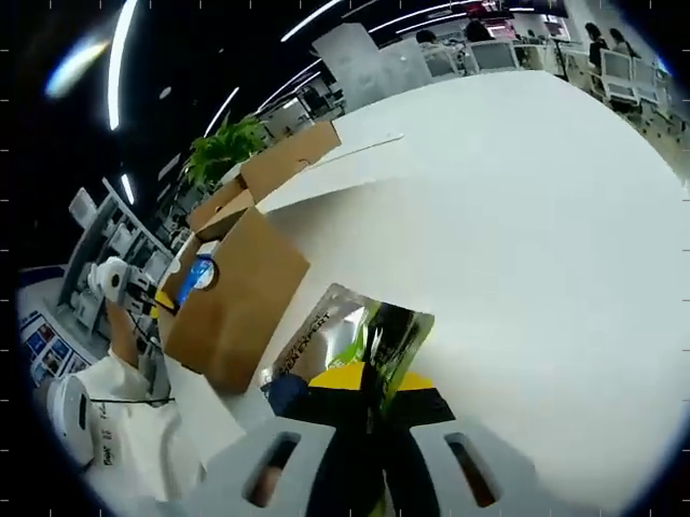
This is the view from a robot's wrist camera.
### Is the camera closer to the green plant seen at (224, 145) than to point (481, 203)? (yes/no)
no

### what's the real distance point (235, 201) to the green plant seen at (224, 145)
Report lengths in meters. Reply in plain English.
Straight line: 0.531 m.

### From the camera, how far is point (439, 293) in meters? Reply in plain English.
Estimated at 0.145 m.

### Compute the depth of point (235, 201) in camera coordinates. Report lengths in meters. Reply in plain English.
Close to 0.342 m.

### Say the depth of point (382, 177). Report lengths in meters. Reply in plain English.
About 0.290 m.

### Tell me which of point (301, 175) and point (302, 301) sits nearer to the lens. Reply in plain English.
I'd say point (302, 301).

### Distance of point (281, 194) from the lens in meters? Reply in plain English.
Roughly 0.490 m.

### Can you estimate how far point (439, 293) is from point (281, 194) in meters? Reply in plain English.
About 0.459 m.

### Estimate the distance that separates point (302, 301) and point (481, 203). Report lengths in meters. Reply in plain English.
It comes to 0.186 m.

